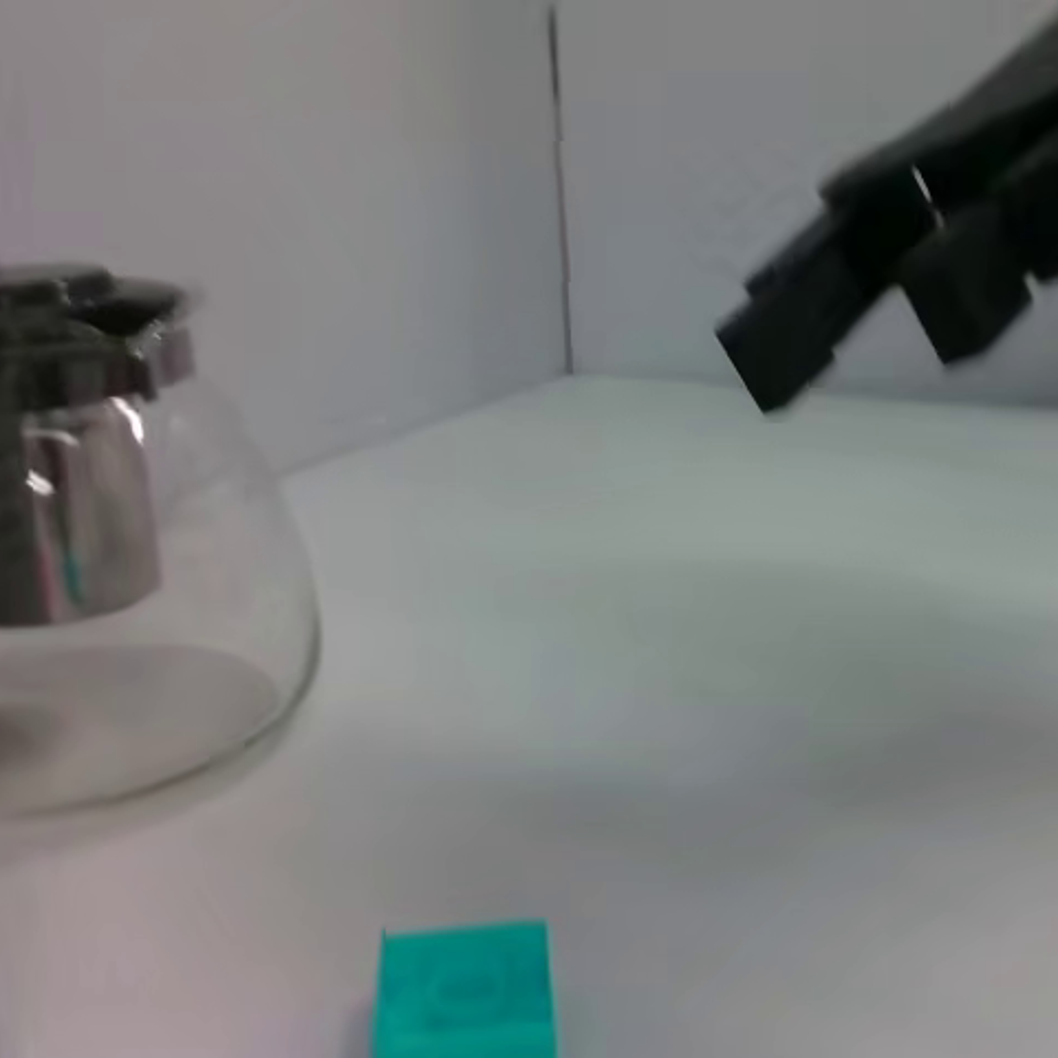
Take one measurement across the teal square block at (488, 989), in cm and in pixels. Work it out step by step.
True size: about 3.2 cm
Edge pixels: (375, 989), (552, 989)
Size in the image = 552 - 375 = 177 px
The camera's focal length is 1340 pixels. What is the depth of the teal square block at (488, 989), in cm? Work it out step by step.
Distance = focal length * true size / size in the image = 1340 * 3.2 / 177 = 24.2 cm
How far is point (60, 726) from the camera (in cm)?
32.7
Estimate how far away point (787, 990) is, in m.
0.261
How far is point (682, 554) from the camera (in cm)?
51.0
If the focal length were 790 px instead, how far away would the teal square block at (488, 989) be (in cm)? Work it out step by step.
Distance = focal length * true size / size in the image = 790 * 3.2 / 177 = 14.3 cm
